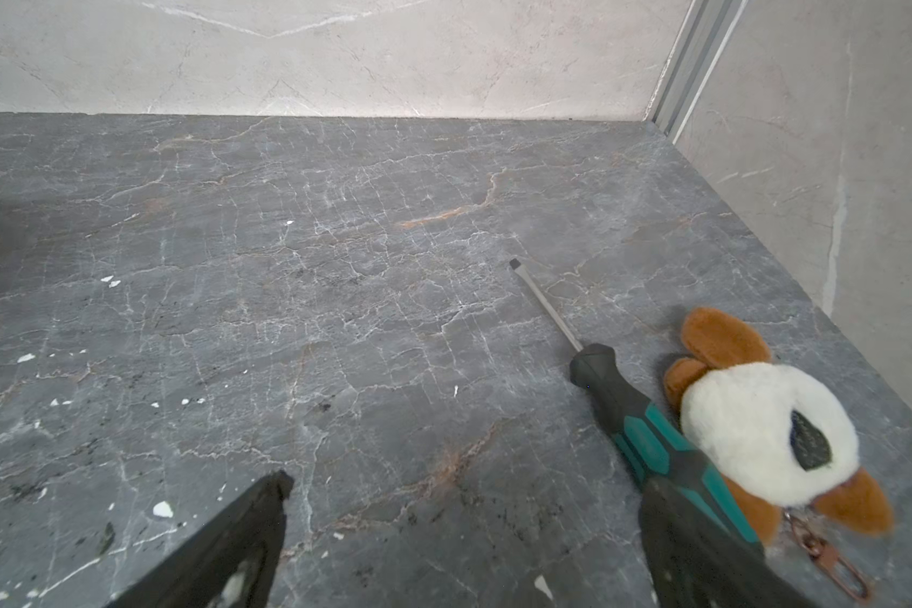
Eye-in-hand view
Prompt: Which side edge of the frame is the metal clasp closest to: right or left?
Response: right

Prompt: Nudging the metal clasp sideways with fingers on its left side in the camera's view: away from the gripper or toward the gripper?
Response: away from the gripper

